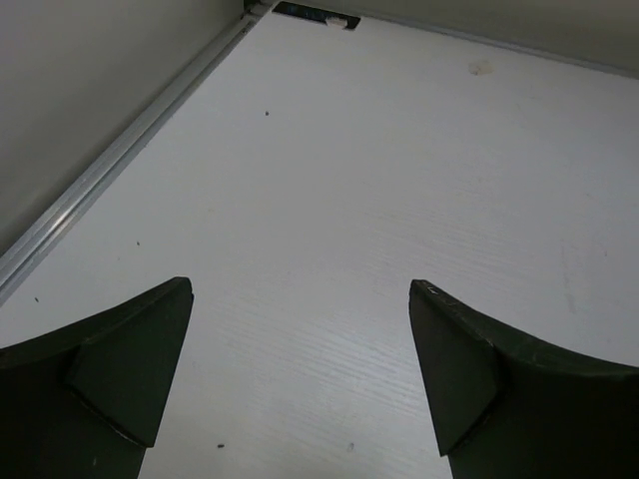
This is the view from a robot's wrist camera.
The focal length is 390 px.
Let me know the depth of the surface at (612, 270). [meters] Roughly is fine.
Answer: 0.29 metres
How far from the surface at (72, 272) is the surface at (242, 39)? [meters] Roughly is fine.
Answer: 0.35 metres
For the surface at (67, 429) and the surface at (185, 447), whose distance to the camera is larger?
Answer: The surface at (185, 447)
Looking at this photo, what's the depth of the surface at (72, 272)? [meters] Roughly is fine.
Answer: 0.29 metres
